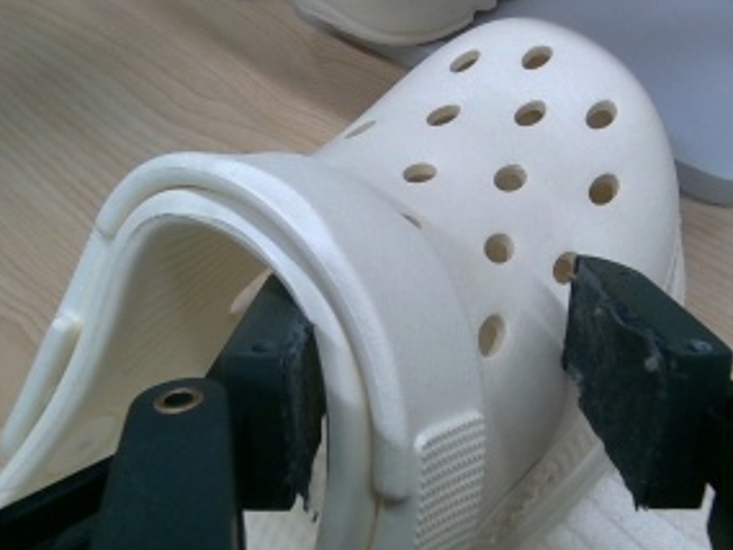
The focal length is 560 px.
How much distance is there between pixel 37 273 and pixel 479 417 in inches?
7.95

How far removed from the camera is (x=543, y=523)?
122 millimetres

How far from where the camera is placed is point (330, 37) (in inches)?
10.51

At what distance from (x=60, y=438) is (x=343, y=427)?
0.089 m

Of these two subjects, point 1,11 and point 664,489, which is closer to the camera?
point 664,489

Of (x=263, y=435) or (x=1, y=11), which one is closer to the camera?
(x=263, y=435)

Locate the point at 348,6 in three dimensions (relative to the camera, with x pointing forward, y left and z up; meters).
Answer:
(0.218, 0.007, 0.105)

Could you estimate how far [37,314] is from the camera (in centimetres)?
21.1

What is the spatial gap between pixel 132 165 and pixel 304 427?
0.664 ft

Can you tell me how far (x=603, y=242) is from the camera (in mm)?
111

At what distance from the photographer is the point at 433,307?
82mm

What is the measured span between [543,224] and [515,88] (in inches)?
1.77

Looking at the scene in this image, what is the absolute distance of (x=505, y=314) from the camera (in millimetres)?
98

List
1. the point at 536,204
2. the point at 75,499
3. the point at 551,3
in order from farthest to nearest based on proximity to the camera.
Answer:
the point at 551,3 → the point at 536,204 → the point at 75,499

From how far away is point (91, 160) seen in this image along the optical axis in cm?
25.0

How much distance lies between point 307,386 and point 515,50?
11.4 centimetres

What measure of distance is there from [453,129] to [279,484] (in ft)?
0.278

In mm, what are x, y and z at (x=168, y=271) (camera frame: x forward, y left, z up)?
(116, 40, 1)

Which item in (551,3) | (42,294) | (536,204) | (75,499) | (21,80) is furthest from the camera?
(21,80)

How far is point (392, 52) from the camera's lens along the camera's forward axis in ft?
0.811

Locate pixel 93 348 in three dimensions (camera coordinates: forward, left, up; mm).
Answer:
(119, 56, -15)

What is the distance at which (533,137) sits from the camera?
12.3 centimetres
